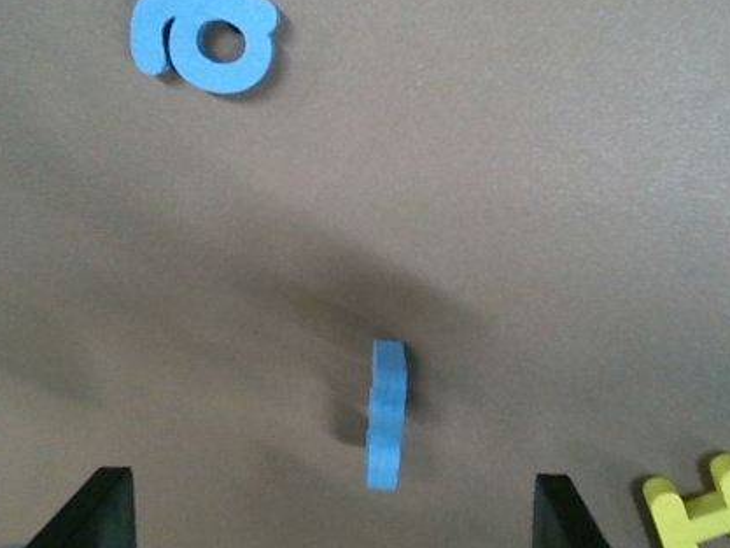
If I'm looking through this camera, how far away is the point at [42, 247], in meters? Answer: The camera is 0.182 m from the point at [42, 247].
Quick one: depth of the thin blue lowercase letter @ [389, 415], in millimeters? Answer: Looks like 170 mm.
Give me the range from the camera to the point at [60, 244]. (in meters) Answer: That's 0.181 m.
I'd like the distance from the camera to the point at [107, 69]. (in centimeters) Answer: Somewhere near 16.6 cm.
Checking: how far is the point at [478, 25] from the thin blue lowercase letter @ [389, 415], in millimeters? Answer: Looks like 98 mm.
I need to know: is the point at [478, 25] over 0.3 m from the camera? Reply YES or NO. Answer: NO
